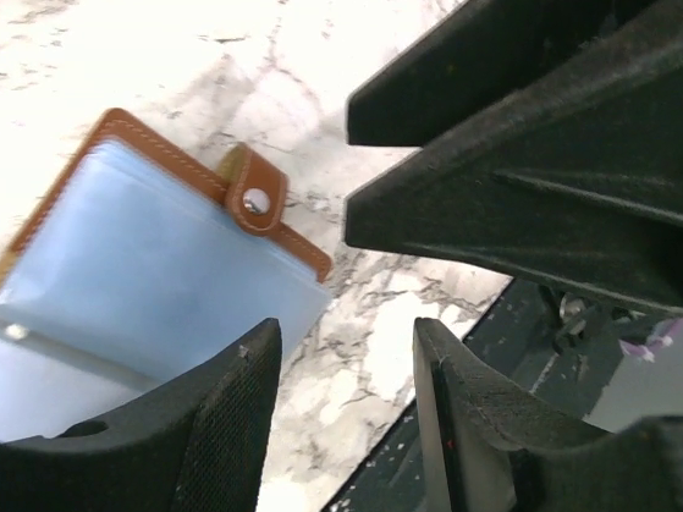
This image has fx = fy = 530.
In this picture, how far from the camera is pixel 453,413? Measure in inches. I'd say 3.2 inches.
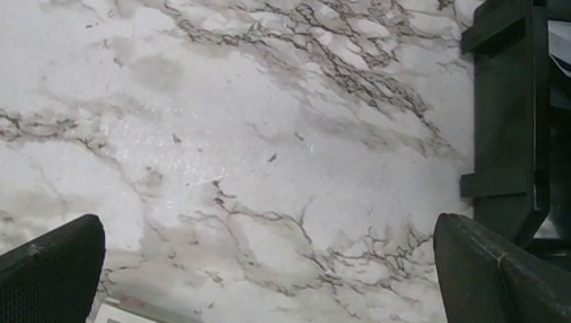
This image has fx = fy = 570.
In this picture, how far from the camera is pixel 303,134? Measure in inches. I'd say 13.1 inches.
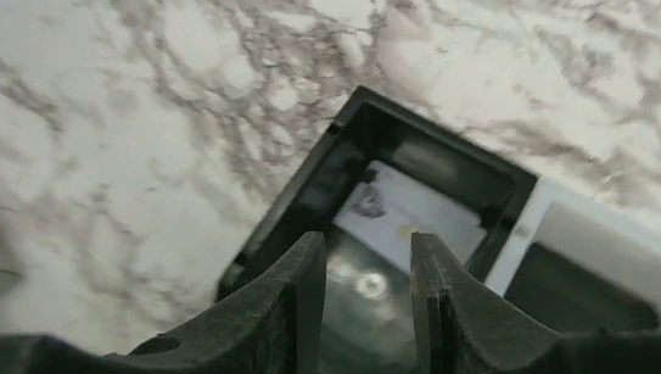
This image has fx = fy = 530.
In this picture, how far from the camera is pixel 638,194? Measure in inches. I'd say 13.7 inches.
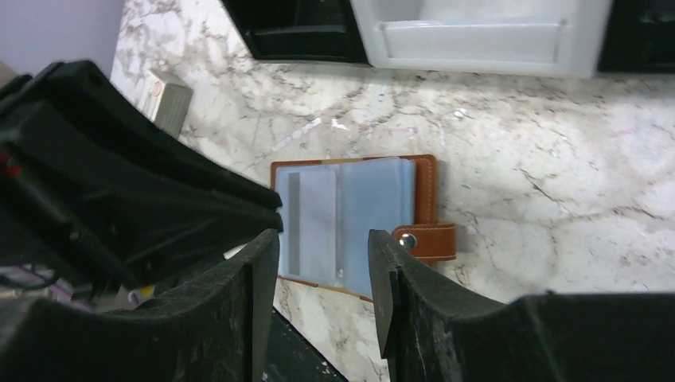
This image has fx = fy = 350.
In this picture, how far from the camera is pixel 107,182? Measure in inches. I'd say 5.5 inches.
